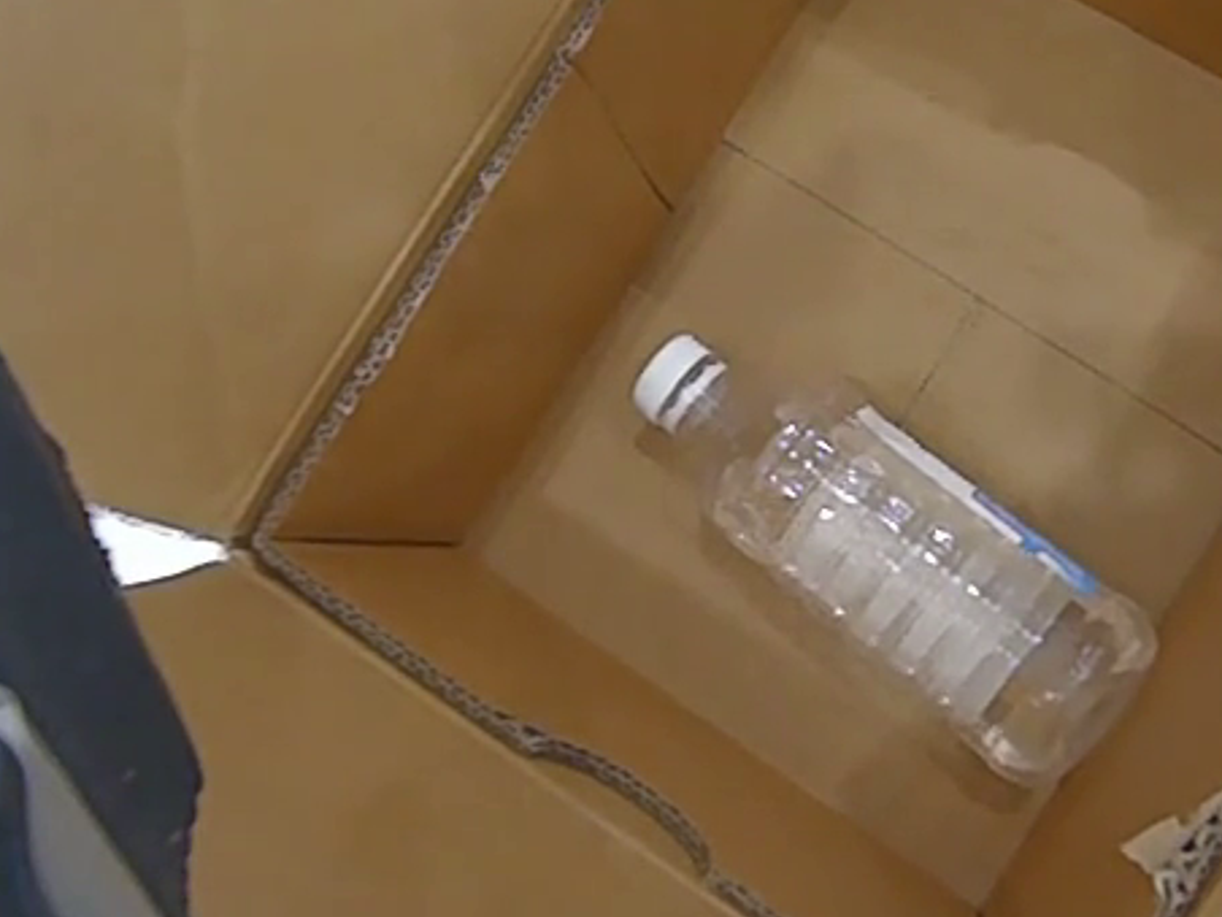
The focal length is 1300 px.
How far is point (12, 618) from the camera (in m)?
0.097
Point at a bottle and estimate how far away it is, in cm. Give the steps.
Location: (952, 599)
Endpoints: (824, 614), (942, 460)
Size in pixels = √((942 − 824)² + (614 − 460)²) = 194 px
Actual size ≈ 6.4 cm
Depth = focal length × actual size / size in pixels = 1300 × 6.4 / 194 = 42.9 cm
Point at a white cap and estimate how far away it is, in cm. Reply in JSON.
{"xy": [677, 361], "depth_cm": 42.7}
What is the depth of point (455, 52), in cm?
30.8
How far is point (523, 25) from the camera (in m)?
0.318
